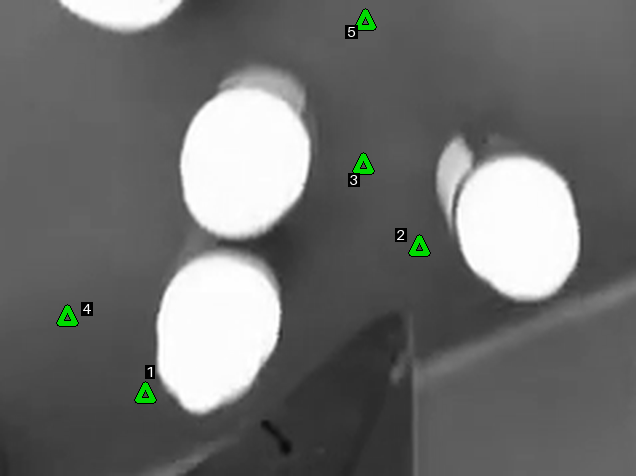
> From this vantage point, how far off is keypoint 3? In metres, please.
0.160 m
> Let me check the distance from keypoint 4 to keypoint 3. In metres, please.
0.062 m
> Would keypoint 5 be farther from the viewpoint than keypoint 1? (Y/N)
N
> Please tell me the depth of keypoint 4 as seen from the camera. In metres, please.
0.171 m
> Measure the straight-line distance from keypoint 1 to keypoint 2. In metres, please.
0.061 m
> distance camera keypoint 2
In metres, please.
0.164 m
